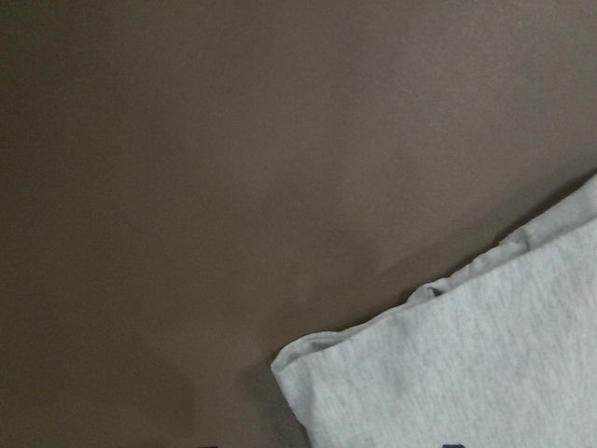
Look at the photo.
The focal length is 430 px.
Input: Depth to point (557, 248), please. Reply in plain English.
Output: Close to 175 millimetres.
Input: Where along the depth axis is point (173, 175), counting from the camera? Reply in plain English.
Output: It's roughly 154 millimetres from the lens.
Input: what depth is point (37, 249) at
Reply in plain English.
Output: It's roughly 144 millimetres from the lens.
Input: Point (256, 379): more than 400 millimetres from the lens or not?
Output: nope
